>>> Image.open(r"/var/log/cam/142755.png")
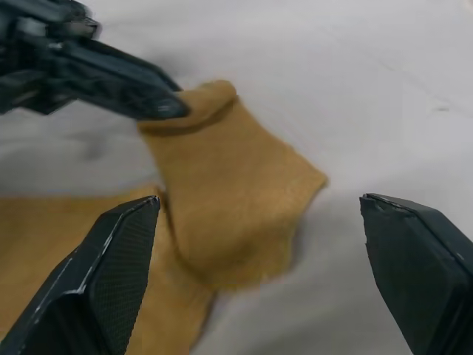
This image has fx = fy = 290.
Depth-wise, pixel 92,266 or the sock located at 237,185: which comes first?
Pixel 92,266.
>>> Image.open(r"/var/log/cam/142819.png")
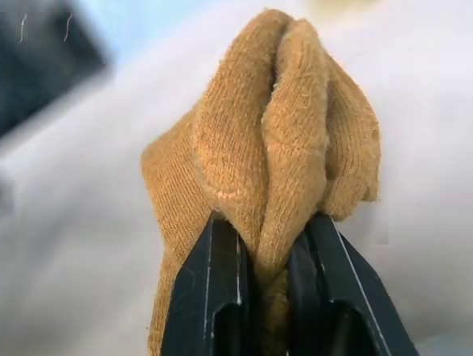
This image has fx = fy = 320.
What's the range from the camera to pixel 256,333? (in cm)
6.8 centimeters.
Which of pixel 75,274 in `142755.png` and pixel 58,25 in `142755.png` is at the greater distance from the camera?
Pixel 58,25 in `142755.png`.
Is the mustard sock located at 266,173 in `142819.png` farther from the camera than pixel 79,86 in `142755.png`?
No.
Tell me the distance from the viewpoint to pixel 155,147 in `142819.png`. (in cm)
11.9 centimeters.
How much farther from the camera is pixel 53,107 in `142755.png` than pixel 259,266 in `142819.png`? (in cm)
9.7 centimeters.
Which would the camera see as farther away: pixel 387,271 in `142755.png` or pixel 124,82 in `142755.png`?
Pixel 124,82 in `142755.png`.
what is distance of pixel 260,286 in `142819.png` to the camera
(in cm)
6.9 centimeters.
